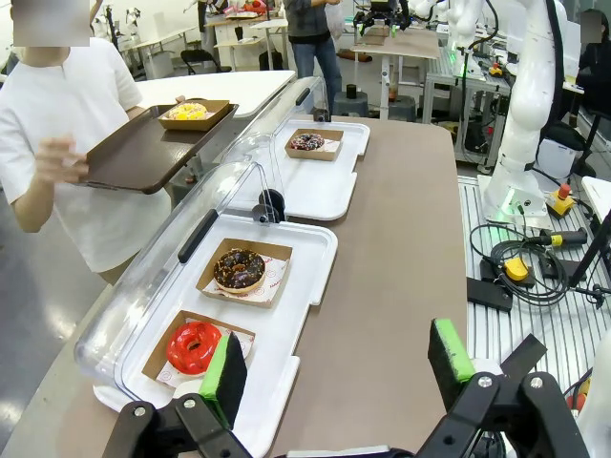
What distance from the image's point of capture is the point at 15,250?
1.909 meters

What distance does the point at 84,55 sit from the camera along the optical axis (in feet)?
1.775

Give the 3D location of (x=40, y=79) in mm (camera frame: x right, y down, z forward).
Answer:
(-474, -288, 463)

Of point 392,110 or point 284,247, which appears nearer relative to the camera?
point 284,247

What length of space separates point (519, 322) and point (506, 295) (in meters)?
0.071

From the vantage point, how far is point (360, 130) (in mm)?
1020

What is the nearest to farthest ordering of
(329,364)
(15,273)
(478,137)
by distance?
(329,364) → (15,273) → (478,137)

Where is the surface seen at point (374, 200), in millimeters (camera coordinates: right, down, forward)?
(183, -85, 814)

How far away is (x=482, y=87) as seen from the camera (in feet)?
6.196

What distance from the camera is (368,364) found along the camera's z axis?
0.500 metres

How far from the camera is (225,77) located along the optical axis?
5.453 ft

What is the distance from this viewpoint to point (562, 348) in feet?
1.892

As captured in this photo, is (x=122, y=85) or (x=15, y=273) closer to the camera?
(x=122, y=85)

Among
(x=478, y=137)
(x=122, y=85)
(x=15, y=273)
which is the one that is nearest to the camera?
(x=122, y=85)

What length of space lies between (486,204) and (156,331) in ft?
3.123

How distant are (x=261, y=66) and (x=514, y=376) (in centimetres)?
414.6

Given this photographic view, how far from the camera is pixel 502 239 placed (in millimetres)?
837

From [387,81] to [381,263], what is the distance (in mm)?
1863

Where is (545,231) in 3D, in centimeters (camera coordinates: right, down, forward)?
(69.3, -1.4, 80.0)

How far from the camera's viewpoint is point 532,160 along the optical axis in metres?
0.797

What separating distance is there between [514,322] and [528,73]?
1.961ft

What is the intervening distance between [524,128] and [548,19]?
0.304 m

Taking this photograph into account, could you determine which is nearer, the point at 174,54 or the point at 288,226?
the point at 288,226
